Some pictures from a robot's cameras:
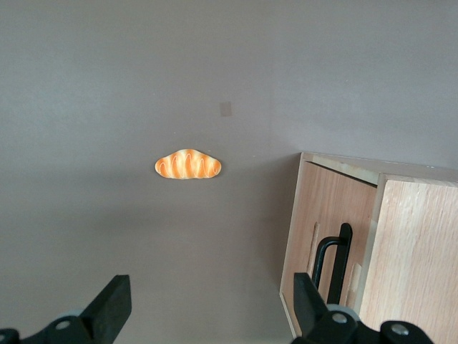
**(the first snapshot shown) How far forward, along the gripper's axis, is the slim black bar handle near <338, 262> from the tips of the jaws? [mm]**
191 millimetres

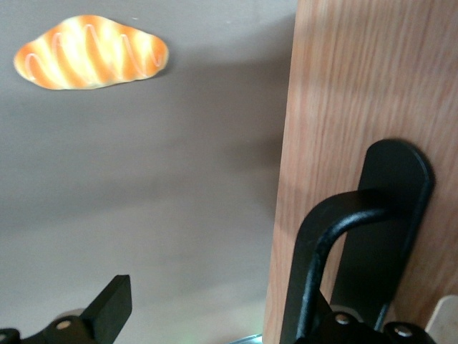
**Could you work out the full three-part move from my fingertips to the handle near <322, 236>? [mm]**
46 millimetres right / 39 millimetres up / 53 millimetres back

